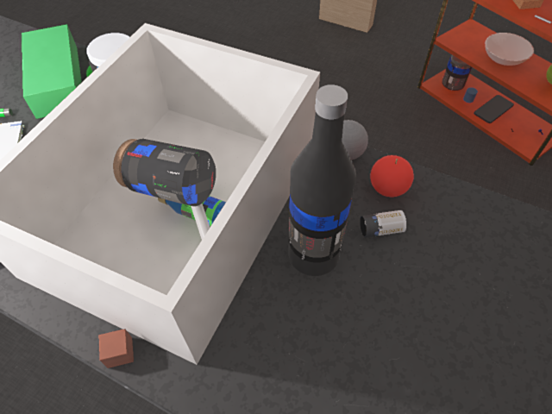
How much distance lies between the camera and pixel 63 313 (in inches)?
24.95

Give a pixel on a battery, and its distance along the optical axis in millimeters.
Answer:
[383,223], 677 millimeters

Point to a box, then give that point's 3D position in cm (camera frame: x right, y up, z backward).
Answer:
(49,68), at (-42.0, 25.7, -85.6)

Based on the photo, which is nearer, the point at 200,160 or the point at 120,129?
the point at 200,160

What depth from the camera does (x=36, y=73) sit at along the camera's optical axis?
848 millimetres

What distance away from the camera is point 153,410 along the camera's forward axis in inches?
44.37

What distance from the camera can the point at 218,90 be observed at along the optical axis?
0.765 metres

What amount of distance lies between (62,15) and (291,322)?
6.820ft

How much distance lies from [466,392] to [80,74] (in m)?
0.877

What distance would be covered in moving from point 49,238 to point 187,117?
0.320m

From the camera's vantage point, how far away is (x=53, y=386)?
116.3 centimetres

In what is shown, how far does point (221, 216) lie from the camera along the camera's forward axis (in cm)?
51.9

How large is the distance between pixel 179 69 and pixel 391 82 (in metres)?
1.254

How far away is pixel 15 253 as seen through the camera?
547 millimetres

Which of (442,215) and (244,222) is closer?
(244,222)

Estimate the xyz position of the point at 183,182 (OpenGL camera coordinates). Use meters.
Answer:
(-0.121, 0.032, -0.603)

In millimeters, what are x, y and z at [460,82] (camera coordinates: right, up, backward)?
(690, 467, -1730)

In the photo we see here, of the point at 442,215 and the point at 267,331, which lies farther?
the point at 442,215

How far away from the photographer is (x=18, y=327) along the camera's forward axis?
1254 millimetres
